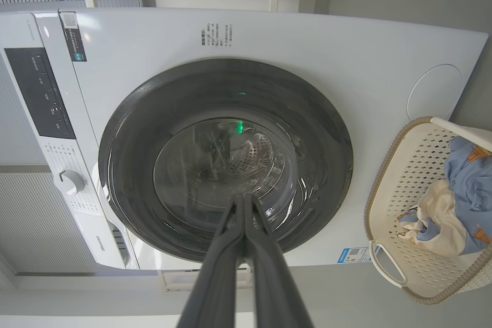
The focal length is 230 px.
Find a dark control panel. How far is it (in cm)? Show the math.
Location: (39, 91)
Edges: (24, 48), (58, 137)
Span in the image = sqrt((58 - 24)**2 + (137 - 48)**2) = 95 px
True span ~ 14.8 cm
Depth = focal length * true span / span in the image = 230 * 14.8 / 95 = 35.8 cm
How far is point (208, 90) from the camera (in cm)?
33.3
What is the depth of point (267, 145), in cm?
47.0
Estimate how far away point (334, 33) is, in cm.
33.4
